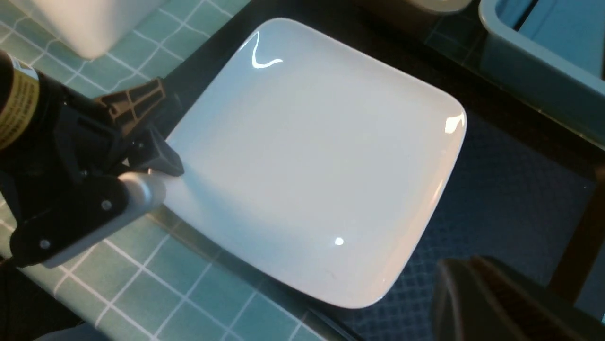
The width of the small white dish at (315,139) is 24.8 centimetres.
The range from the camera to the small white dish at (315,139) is 41.8 centimetres.
